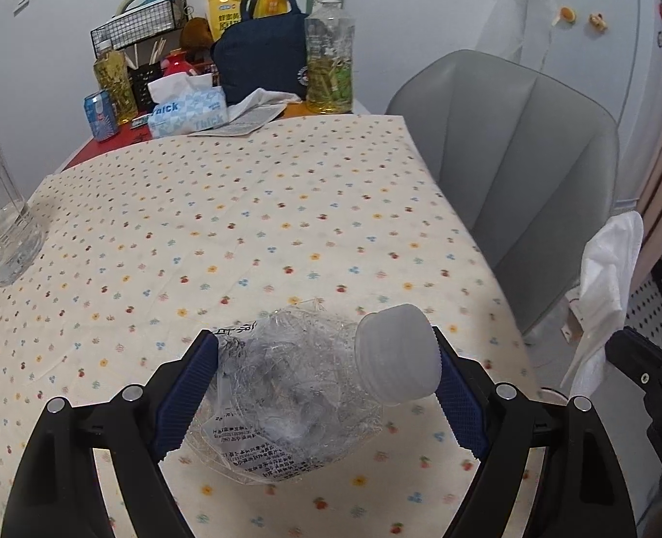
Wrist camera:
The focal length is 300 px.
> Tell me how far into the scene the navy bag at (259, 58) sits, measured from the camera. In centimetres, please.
Looks like 45 cm.
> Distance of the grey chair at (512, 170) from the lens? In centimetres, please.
It's roughly 46 cm from the lens.
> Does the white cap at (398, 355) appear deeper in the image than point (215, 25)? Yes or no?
no
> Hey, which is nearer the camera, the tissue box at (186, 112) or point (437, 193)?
It's point (437, 193).
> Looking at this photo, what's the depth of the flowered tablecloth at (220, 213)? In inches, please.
It's 11 in away.
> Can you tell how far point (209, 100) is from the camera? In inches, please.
Looks like 16 in.
